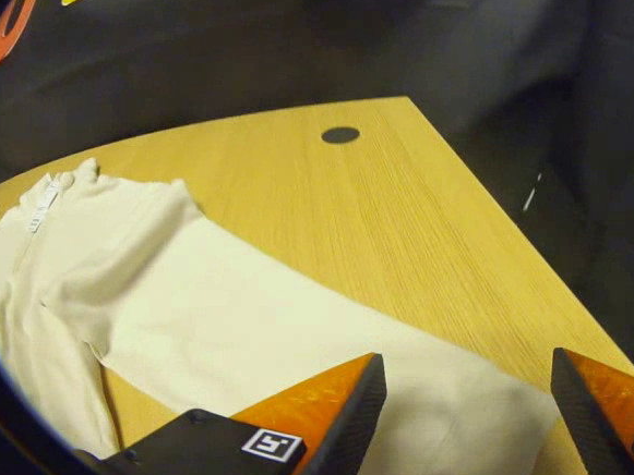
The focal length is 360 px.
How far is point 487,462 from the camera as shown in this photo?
0.493 feet

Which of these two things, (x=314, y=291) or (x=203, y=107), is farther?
(x=203, y=107)

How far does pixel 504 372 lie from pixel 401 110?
0.510 meters

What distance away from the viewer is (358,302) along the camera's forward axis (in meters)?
0.271

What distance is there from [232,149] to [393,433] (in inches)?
18.77

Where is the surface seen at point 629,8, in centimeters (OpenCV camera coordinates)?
(46.9, -45.5, 28.5)

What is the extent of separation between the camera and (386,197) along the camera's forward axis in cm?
37.0

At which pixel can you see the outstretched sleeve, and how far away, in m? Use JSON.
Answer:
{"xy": [295, 348], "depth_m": 0.246}

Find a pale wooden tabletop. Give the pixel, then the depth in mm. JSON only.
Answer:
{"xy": [380, 216], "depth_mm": 348}

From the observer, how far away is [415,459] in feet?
0.544

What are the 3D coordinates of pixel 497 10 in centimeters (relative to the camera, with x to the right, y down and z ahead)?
(28.2, -48.1, 45.5)

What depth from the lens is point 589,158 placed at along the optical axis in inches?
19.85

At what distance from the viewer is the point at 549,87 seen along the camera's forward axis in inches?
21.36

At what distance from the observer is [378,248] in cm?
31.3

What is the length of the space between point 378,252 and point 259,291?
0.113 meters

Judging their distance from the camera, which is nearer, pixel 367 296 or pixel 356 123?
pixel 367 296

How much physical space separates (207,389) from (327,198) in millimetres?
254

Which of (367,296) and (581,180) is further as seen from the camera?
(581,180)

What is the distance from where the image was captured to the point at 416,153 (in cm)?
43.9
